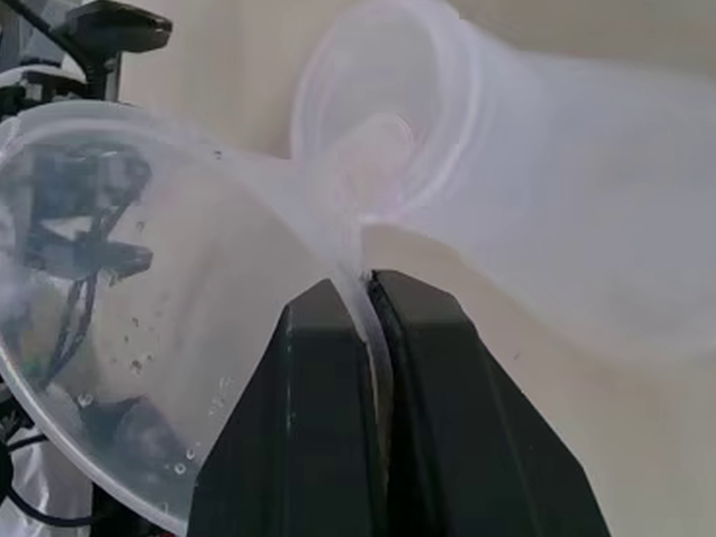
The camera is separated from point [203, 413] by 13cm.
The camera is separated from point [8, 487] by 40cm.
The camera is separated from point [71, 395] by 14cm.
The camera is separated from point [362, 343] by 7cm.
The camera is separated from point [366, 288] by 9cm.
